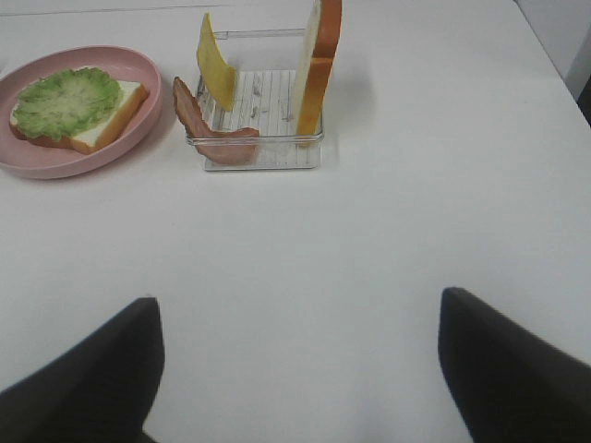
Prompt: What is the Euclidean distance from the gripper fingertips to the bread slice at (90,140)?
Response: Around 42.9 centimeters.

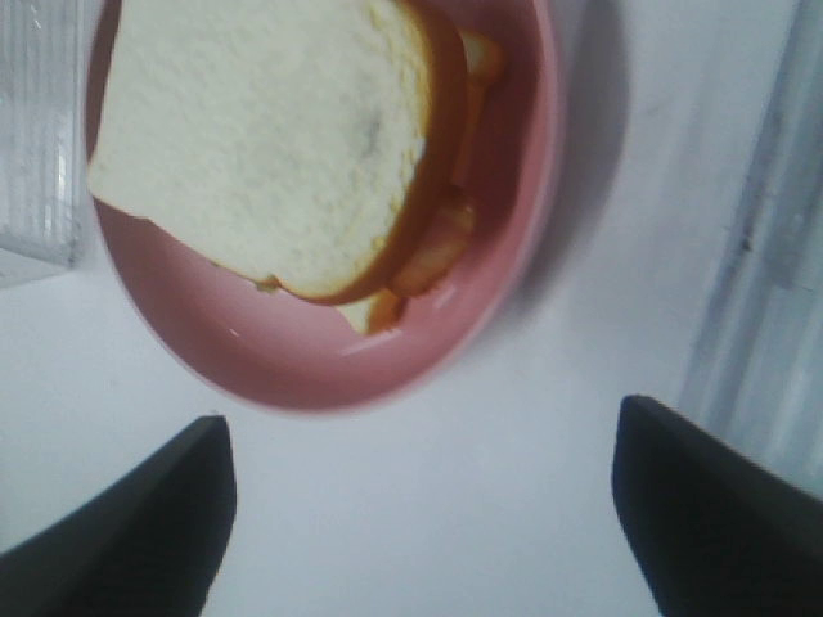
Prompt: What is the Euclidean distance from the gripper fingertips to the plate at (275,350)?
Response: Around 15.2 centimeters.

